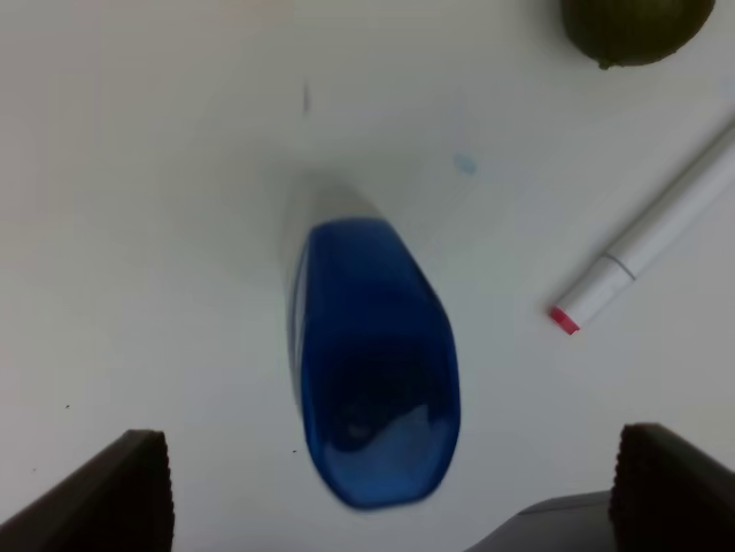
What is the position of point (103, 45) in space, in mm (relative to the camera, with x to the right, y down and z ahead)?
(-108, -93, 291)

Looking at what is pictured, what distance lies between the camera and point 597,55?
28.6 cm

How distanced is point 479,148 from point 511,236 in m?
0.043

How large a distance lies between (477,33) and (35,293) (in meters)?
0.221

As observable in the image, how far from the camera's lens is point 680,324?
1.149 ft

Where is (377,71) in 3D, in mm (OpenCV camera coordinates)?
(5, -87, 307)

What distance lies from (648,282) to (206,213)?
0.700ft

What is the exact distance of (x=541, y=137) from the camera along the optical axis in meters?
0.323

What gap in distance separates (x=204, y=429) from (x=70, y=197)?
117 mm

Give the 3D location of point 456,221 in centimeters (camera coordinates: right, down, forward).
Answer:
(4.2, -2.3, 32.2)

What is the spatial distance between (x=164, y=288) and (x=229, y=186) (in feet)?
0.172

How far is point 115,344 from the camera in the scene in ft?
1.006

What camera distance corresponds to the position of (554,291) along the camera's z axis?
33.5 centimetres

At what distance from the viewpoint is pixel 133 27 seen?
29.1 cm

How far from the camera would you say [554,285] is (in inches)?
13.17

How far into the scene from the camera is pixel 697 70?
33.2cm

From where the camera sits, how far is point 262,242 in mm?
311

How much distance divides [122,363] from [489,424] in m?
0.173
